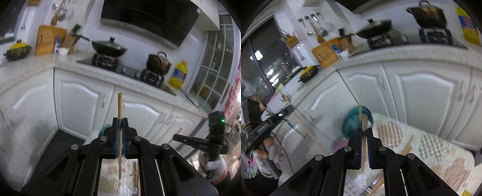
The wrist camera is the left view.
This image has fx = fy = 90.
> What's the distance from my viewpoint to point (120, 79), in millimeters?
Approximately 497 mm.
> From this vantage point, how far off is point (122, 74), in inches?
Approximately 22.0 in.
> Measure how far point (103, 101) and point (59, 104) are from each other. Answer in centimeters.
Approximately 40.1 cm.
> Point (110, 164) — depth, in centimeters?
Approximately 31.8 cm.
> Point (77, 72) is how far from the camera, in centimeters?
Approximately 49.2 cm.
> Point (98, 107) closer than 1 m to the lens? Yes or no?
Yes.
